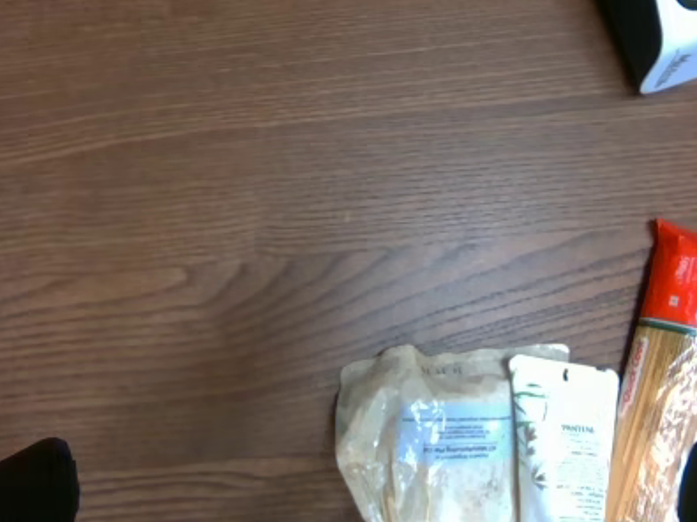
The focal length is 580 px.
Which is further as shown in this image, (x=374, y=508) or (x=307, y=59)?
(x=307, y=59)

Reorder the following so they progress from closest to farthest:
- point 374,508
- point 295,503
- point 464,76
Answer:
point 374,508
point 295,503
point 464,76

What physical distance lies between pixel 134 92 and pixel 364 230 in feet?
0.589

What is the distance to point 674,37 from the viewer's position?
12.59 inches

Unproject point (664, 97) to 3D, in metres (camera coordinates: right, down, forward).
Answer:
(0.213, -0.110, 0.377)

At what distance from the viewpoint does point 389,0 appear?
1.286 feet

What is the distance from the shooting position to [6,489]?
0.079 meters

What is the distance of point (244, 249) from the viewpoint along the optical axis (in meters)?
0.371

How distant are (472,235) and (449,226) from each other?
16mm

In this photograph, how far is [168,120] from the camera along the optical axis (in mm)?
385

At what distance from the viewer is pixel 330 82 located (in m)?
0.385

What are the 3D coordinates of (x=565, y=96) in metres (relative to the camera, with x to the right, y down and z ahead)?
(0.146, -0.110, 0.379)

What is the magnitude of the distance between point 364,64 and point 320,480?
0.888 ft

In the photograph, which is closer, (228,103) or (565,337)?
(565,337)

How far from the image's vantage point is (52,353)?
0.366 meters

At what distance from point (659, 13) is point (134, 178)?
1.092 ft

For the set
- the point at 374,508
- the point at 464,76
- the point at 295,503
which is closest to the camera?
the point at 374,508

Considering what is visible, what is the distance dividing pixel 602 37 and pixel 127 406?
0.395 meters

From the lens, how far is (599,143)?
374 mm

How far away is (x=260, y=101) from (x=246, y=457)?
0.229 metres

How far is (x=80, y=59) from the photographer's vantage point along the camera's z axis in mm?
393

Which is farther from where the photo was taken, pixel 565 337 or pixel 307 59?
pixel 307 59

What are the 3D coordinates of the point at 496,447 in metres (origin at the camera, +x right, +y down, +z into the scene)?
(0.085, 0.107, 0.323)
